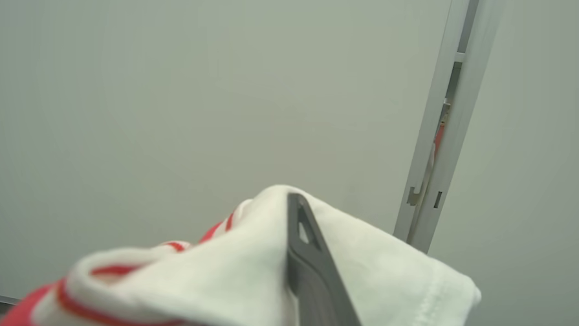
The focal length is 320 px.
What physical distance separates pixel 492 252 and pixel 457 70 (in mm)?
374

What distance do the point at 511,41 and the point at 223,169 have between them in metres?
0.560

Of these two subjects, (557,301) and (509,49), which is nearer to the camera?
(509,49)

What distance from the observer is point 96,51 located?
0.594m

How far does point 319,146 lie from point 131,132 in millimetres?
375

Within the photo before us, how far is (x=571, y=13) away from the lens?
0.558 metres

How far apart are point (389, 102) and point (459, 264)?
0.373 meters

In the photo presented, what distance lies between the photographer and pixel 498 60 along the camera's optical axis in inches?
22.98

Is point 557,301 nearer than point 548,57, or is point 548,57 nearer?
point 548,57

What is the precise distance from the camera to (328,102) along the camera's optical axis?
2.007 feet

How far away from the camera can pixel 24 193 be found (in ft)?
2.206

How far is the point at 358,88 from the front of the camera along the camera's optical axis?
605 millimetres

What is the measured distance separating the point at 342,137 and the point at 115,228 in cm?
52.5

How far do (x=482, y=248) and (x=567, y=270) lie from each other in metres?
0.196

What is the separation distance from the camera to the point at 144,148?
2.103 feet

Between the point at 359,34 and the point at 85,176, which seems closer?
the point at 359,34

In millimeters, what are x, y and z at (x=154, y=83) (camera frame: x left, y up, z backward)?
(251, 150, -607)

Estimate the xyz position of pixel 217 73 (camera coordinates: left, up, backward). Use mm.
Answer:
(132, 163, -601)

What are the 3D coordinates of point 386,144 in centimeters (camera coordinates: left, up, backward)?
(-18.4, 3.5, -62.5)

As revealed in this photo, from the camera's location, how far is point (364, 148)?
2.060 ft

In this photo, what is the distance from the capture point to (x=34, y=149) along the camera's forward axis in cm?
65.1
